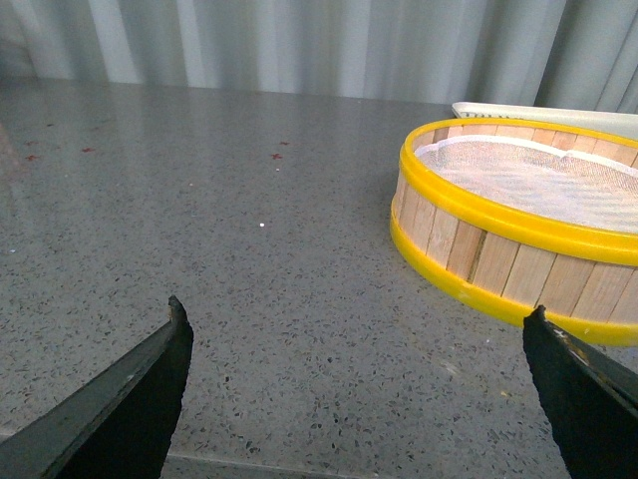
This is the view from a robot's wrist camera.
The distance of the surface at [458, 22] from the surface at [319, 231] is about 53 cm.
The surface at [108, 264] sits 26 cm from the camera.
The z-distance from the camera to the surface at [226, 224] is 32 cm.
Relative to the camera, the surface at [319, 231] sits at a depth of 32 cm.
